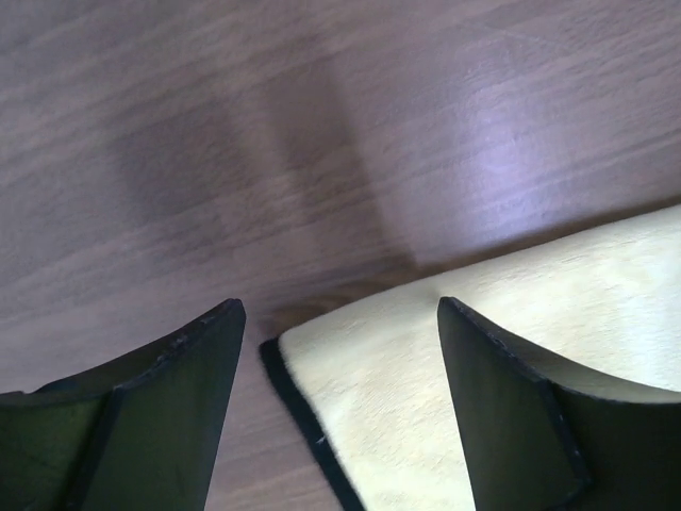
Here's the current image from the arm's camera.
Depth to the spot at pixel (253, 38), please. 5.2 inches
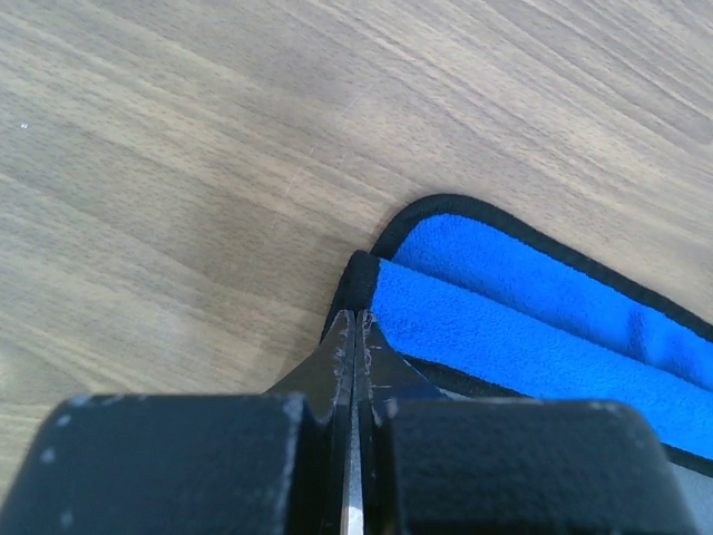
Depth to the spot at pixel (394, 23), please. 7.0 inches
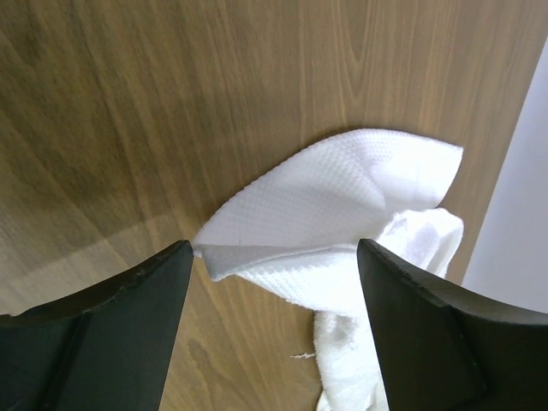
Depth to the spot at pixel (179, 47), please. 5.5 inches
